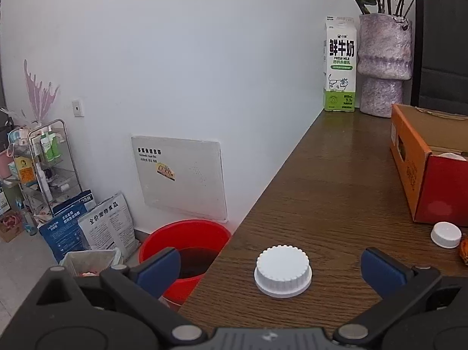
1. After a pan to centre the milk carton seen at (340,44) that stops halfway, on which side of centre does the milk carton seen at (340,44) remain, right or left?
Right
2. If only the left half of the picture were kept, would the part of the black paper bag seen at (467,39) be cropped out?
Yes
